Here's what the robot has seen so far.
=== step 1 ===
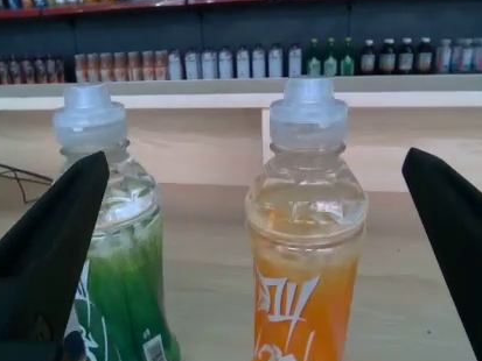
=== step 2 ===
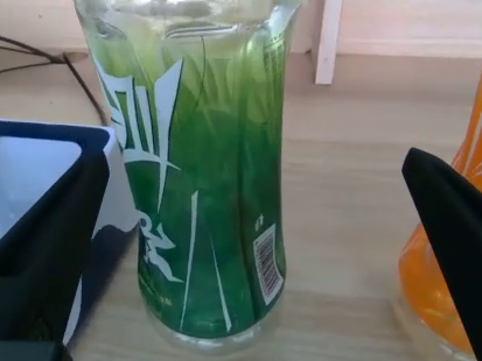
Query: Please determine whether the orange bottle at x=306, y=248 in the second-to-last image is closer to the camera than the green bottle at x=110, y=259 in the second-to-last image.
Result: Yes
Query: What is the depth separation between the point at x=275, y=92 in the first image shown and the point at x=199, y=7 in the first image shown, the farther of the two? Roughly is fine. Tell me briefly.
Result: 1.4 metres.
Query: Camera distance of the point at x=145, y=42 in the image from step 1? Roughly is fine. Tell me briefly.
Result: Approximately 2.1 metres.
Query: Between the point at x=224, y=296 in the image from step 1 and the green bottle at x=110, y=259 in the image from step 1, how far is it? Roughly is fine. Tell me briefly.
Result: Best guess: 0.2 metres.
